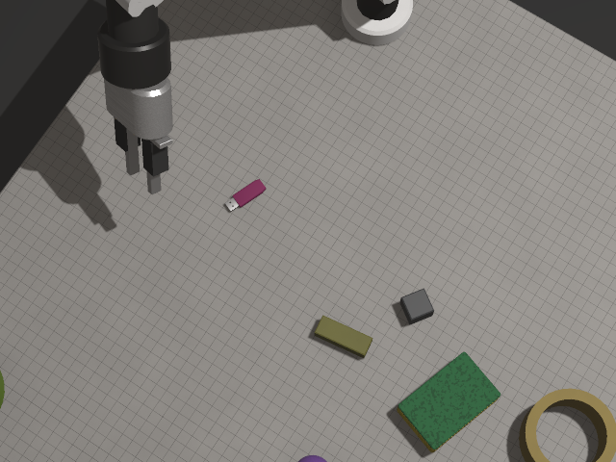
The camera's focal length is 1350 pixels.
[INFO] the cube seen at (417, 306) distance from lens: 1.51 m
[INFO] real distance the block seen at (343, 336) to the sponge seen at (448, 401): 0.14 m
[INFO] range to the sponge seen at (448, 401): 1.48 m
[INFO] camera depth of the USB stick seen at (245, 194): 1.57 m
[INFO] the block seen at (343, 336) depth from viewpoint: 1.51 m
